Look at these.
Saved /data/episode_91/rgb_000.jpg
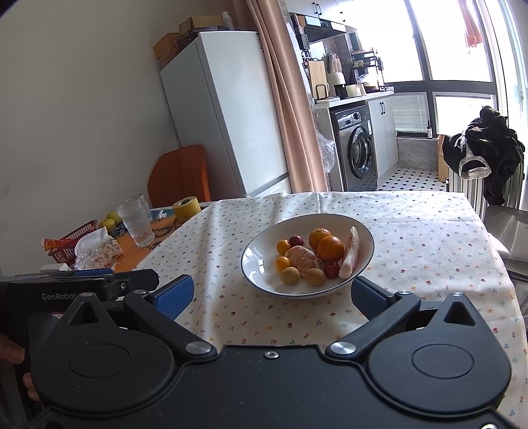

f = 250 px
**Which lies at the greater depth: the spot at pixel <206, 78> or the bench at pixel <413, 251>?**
The spot at pixel <206, 78>

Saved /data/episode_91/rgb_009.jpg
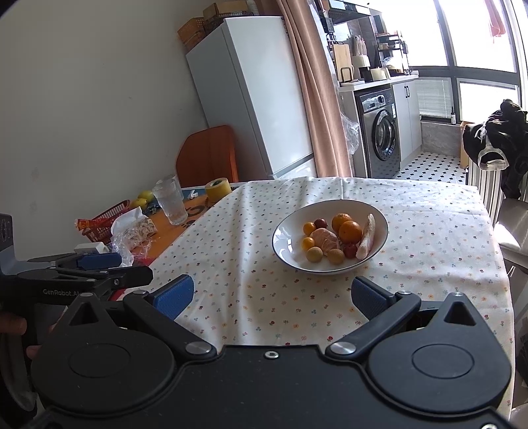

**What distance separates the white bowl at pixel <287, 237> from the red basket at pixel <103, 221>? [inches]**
27.5 in

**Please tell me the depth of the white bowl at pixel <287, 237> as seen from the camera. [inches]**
18.4 in

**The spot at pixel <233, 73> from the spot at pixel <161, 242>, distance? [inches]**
35.4 in

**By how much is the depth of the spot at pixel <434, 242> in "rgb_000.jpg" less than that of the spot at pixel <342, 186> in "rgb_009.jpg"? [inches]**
11.3 in

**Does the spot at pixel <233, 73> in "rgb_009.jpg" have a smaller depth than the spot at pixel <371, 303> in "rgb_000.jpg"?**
No

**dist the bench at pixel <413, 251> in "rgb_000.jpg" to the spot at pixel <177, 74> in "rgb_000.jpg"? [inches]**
54.7 in

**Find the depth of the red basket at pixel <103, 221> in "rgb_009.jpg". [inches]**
29.2 in

